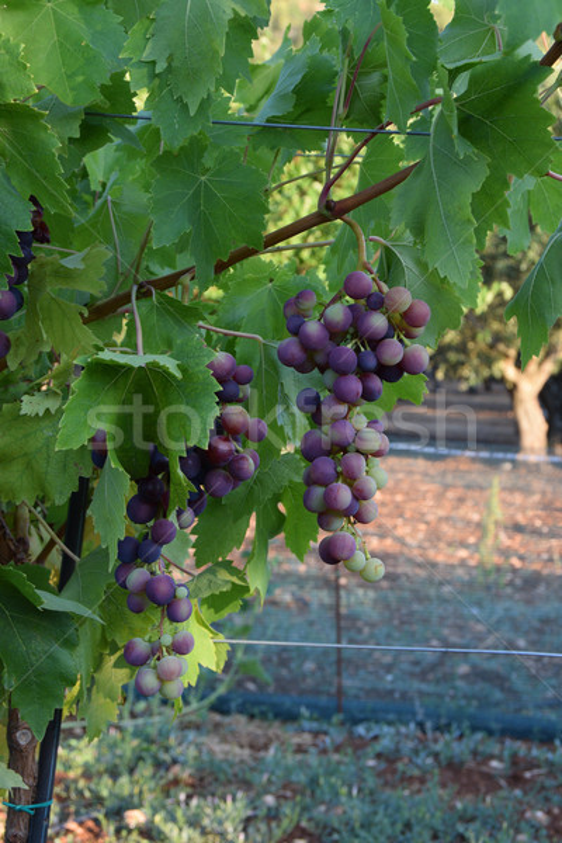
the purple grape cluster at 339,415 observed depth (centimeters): 91.3
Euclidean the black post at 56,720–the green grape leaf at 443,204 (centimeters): 52.8
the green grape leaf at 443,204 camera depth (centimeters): 88.4
